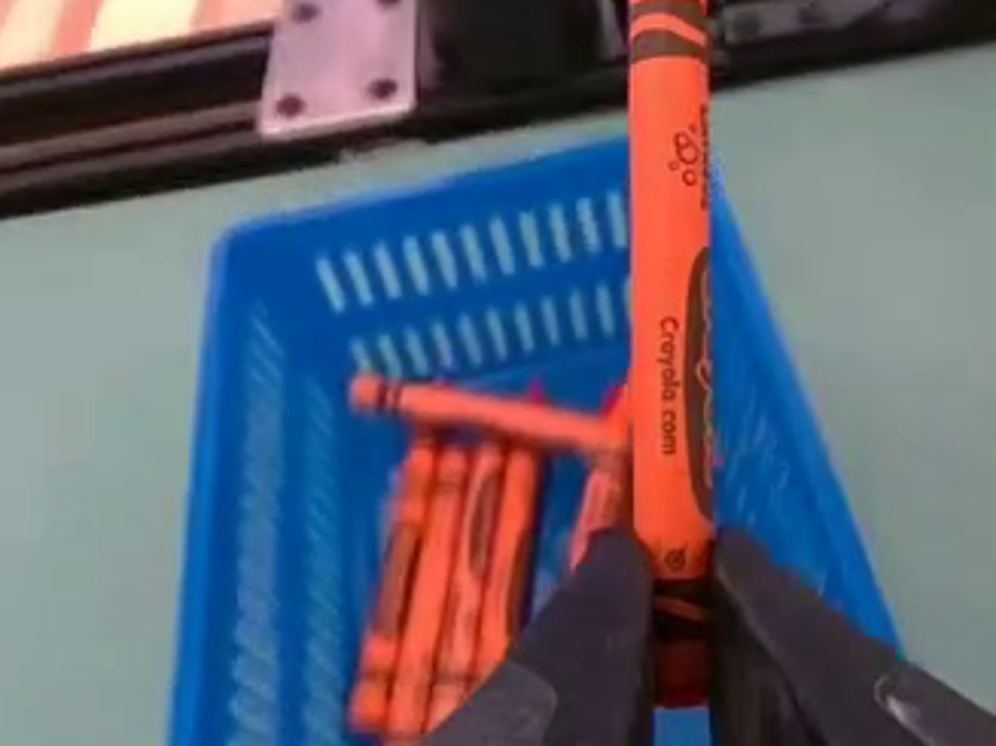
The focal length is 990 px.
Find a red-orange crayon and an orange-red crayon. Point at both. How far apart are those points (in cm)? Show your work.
Red-orange crayon: at (513, 418), depth: about 22.4 cm
Orange-red crayon: at (418, 464), depth: about 22.9 cm
Offset in the image plane: about 2.5 cm
Depth offset = 22.9 - 22.4 = 0.5 cm
Straight-line distance = sqrt(offset in the image plane^2 + depth offset^2) = sqrt(2.5^2 + 0.5^2) = 2.5 cm
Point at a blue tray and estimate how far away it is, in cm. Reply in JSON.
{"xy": [452, 278], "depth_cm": 23.4}
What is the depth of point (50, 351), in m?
0.288
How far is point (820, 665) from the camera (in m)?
0.074
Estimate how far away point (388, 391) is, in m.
0.233
